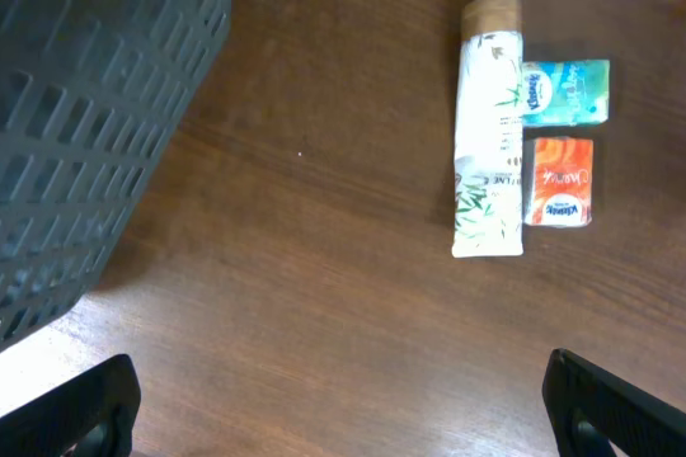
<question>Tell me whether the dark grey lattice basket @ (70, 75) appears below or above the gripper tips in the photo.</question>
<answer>above</answer>
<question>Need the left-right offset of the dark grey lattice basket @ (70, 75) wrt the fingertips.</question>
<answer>13.3 centimeters left</answer>
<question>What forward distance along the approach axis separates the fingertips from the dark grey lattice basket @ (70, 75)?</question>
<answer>around 14.0 centimeters</answer>
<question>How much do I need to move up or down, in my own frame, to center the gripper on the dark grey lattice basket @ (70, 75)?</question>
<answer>5.2 centimeters up</answer>
